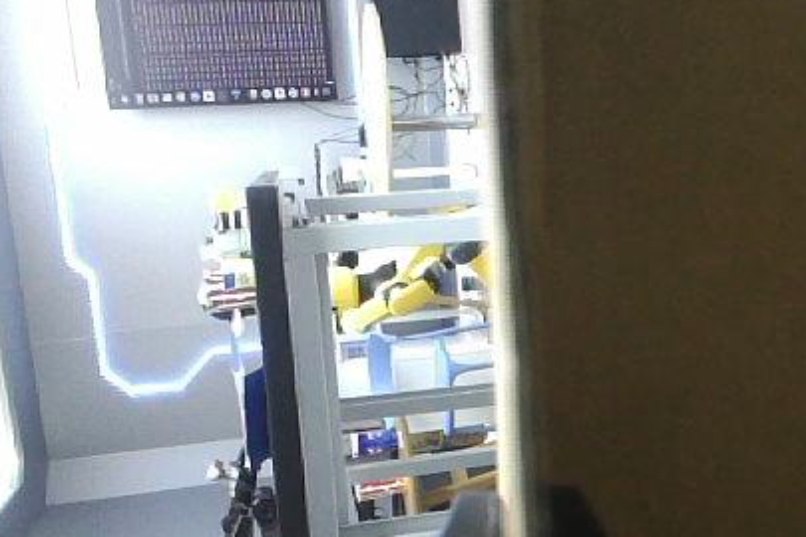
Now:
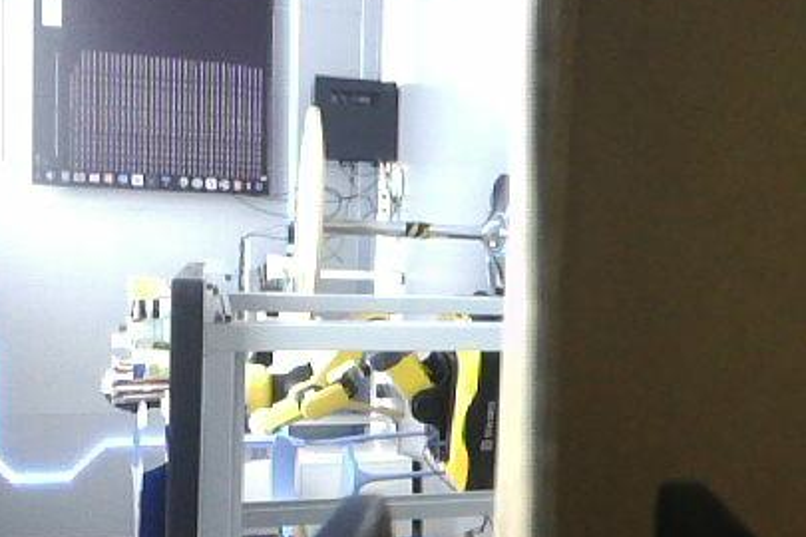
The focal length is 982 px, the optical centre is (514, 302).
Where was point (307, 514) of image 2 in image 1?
[405, 405]
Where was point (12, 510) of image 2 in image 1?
[131, 420]
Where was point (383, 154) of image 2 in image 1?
[445, 46]
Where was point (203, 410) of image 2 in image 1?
[291, 311]
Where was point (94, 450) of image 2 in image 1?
[201, 359]
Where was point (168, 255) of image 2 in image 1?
[247, 168]
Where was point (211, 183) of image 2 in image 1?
[280, 93]
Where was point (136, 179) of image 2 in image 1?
[207, 96]
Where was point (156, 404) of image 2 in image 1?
[250, 312]
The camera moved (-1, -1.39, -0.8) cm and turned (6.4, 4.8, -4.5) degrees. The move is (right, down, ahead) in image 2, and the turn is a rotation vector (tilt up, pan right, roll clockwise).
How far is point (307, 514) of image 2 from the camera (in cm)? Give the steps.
Same point in image 1: (405, 405)
Lens distortion: small
With the camera's turn undone = (405, 405) rotated by (-6.4, -4.8, 4.5) degrees = (306, 507)
Disparity in y = 507 - 514 = -7 px, too small to triangulate
Depth ≈ 324.5 cm
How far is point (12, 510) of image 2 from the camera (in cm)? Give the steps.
Same point in image 1: (131, 420)
Lens distortion: small
With the camera's turn undone = (131, 420) rotated by (-6.4, -4.8, 4.5) degrees = (11, 504)
Disparity in y = 504 - 510 = -6 px, too small to triangulate
Depth ≈ 622.3 cm
